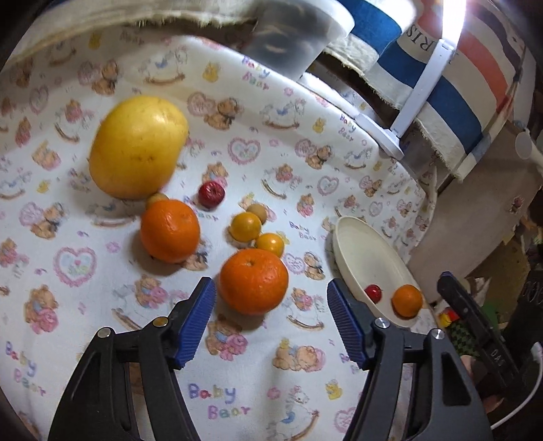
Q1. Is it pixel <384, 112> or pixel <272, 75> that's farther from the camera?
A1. pixel <384, 112>

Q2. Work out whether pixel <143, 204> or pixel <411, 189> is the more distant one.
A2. pixel <411, 189>

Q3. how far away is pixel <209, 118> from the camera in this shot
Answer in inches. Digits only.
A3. 7.2

